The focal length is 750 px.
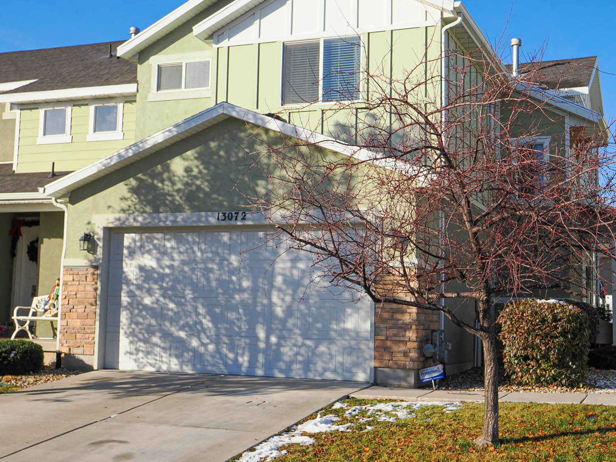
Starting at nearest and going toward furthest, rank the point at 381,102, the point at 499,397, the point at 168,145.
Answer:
the point at 381,102, the point at 499,397, the point at 168,145

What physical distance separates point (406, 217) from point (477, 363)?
7.74 meters

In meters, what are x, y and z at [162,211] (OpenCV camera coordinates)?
(-2.55, -0.35, 13.13)

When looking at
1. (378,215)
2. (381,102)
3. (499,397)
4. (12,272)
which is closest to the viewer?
(381,102)

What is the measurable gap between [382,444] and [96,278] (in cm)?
699

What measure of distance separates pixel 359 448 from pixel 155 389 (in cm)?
438

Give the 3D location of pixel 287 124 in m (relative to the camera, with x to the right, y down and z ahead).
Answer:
(-0.33, -1.73, 12.11)

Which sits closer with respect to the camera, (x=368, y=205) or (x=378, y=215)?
(x=378, y=215)

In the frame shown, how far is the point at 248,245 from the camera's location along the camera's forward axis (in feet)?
41.6

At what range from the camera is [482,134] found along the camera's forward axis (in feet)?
23.8

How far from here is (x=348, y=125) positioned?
1451cm

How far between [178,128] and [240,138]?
110cm

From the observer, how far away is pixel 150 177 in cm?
1331

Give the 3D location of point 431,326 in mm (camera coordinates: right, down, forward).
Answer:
(1985, 1527, 11993)

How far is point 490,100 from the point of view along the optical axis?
709 centimetres

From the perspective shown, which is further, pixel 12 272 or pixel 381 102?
pixel 12 272

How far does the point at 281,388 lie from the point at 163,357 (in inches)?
108

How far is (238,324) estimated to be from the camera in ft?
41.4

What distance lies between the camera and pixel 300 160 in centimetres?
1154

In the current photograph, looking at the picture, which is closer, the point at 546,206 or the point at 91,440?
the point at 546,206

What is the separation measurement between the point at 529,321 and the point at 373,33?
263 inches

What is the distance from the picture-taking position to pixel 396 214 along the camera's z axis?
8.45 meters

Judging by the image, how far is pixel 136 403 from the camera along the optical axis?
420 inches
